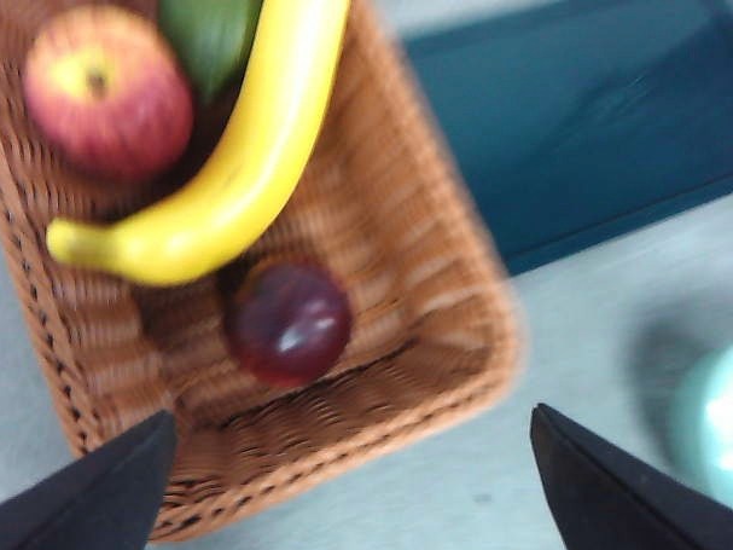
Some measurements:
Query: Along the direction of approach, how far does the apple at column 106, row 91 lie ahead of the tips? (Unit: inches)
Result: About 5.6 inches.
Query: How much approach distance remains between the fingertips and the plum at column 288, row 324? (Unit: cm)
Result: About 10.4 centimeters.
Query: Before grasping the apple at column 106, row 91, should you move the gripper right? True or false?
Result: False.
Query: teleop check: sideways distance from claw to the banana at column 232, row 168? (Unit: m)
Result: Left 0.059 meters.
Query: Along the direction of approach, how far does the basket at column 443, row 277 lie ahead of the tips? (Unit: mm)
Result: About 151 millimeters.
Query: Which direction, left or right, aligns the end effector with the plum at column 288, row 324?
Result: Left.
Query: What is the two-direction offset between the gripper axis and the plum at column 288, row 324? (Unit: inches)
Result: Left 1.1 inches, then down 0.9 inches.
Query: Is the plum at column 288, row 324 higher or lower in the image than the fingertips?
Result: Higher.
